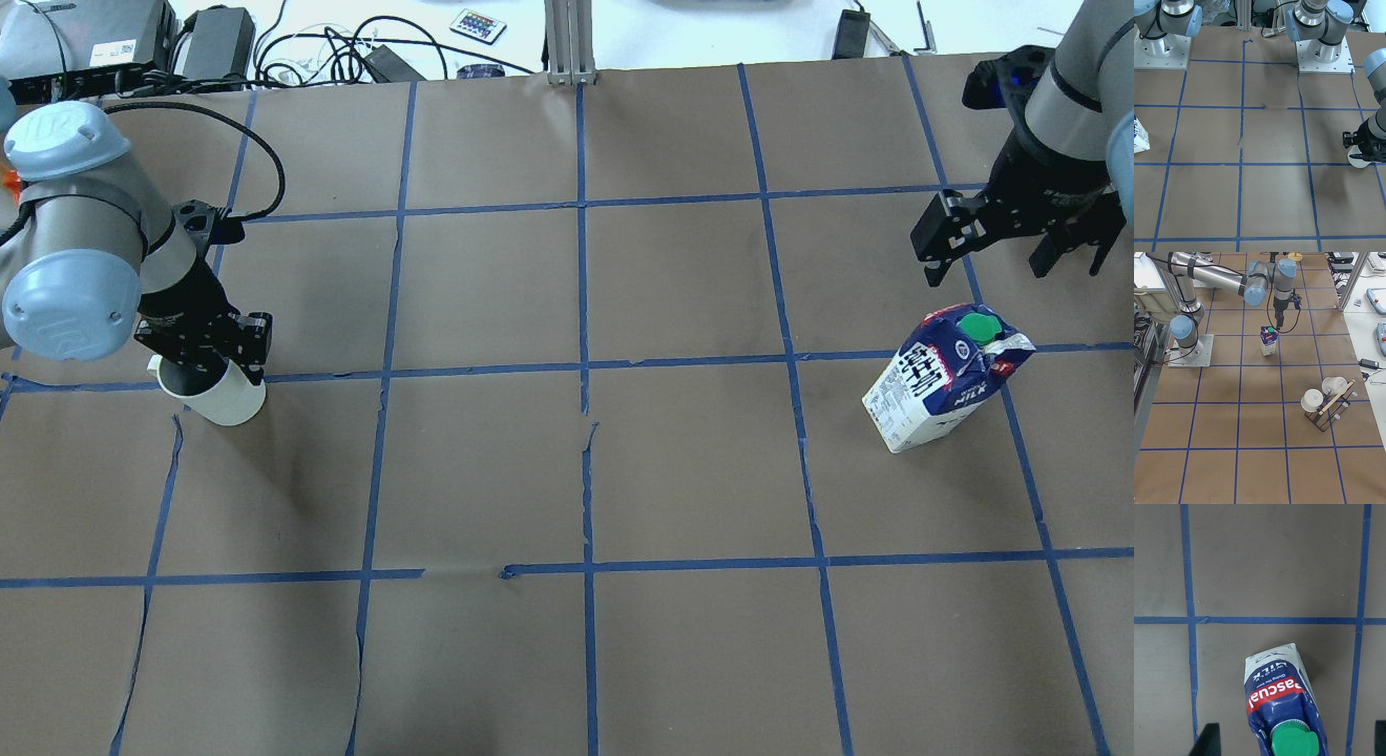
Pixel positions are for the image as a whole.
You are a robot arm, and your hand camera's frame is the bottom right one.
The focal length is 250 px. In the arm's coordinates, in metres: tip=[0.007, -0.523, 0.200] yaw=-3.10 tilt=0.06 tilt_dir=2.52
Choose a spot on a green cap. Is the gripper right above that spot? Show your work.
Green cap: pixel (1292, 745)
Spot straight below the gripper: (1289, 702)
Error right in the image ≈ 0.000 m
Error up in the image ≈ -0.026 m
Image right, in the arm's axes = (cos(yaw), sin(yaw)) = (cos(-3.10), sin(-3.10)) = (-0.999, -0.042)
Image up, in the arm's axes = (-sin(yaw), cos(yaw)) = (0.042, -0.999)
Move = error right × image right + error up × image up = 0.000 × (-0.999, -0.042) + (-0.026) × (0.042, -0.999) = (-0.001, 0.026) m
New position = tip + move = (0.007, -0.523) + (-0.001, 0.026) = (0.006, -0.497) m
Distance to move = √((-0.001)² + 0.026²) = 0.026 m
Lined up (within 0.02 m)? 0.026 ≥ 0.02, so no
